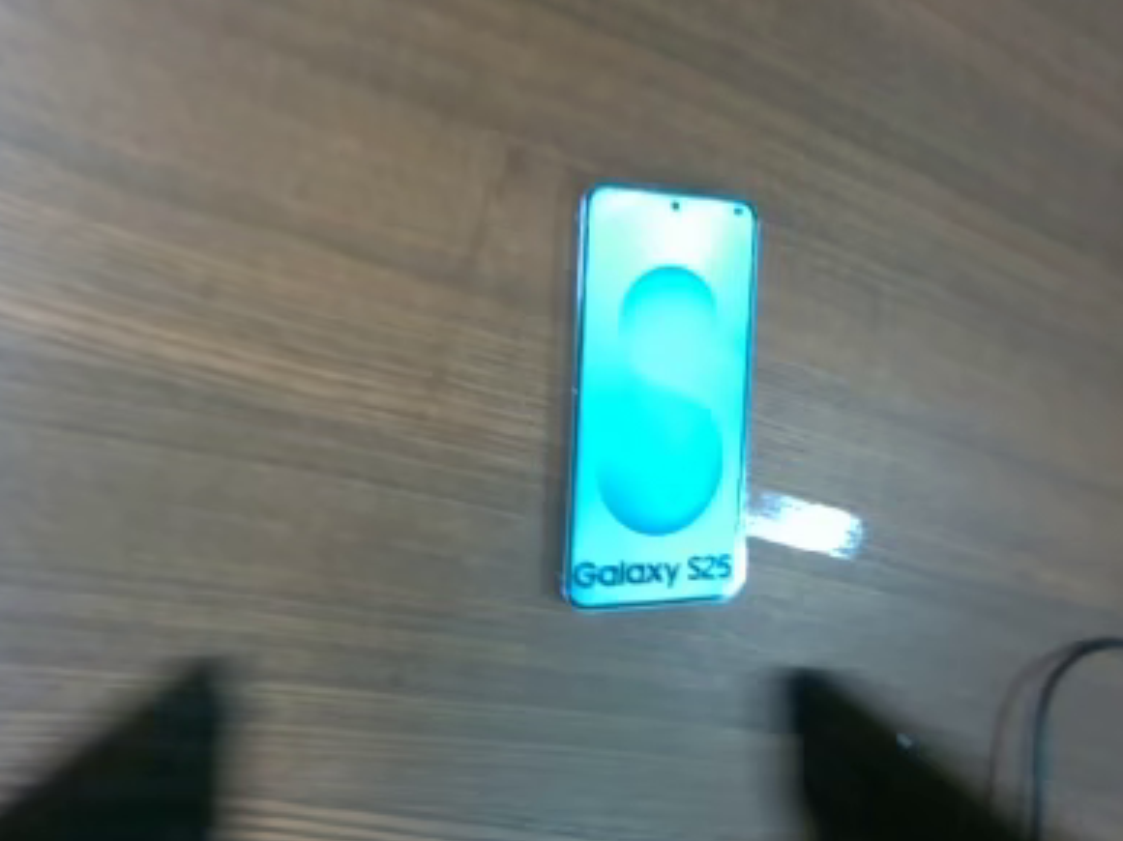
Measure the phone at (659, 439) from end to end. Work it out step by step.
True size ≈ 14.7 cm
Endpoints: (652, 604), (670, 193)
Size in the image = √((670 - 652)² + (604 - 193)²) = 411 px
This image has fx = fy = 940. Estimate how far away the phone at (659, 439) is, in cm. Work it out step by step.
Distance = focal length × true size / size in the image = 940 × 14.7 / 411 = 33.6 cm
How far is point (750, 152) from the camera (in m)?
0.355
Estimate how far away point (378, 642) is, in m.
0.301
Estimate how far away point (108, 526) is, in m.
0.269
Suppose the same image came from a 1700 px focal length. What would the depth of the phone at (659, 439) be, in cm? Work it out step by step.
Distance = focal length × true size / size in the image = 1700 × 14.7 / 411 = 60.8 cm
